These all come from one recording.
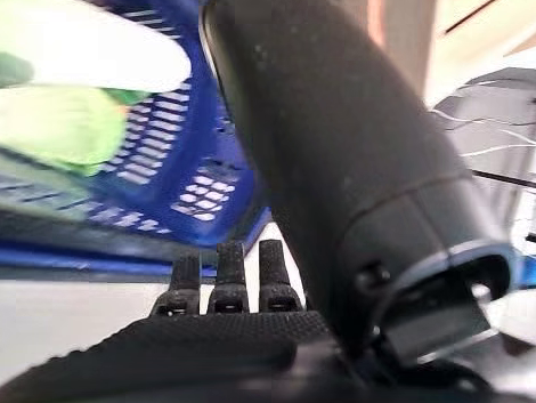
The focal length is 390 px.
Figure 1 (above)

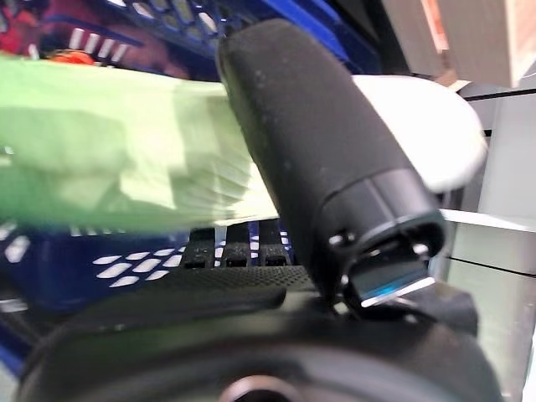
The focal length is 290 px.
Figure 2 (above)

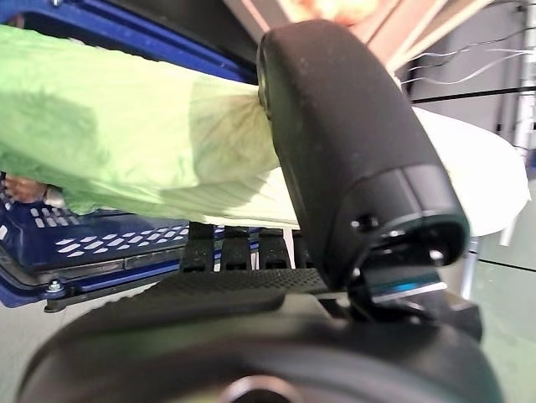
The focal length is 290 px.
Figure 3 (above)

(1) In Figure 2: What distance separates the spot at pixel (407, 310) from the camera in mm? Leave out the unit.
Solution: 55
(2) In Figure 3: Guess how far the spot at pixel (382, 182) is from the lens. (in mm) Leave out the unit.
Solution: 50
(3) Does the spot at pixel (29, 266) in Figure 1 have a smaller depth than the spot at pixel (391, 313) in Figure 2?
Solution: no
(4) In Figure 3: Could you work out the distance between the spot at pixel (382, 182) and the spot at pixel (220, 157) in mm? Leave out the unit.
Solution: 56
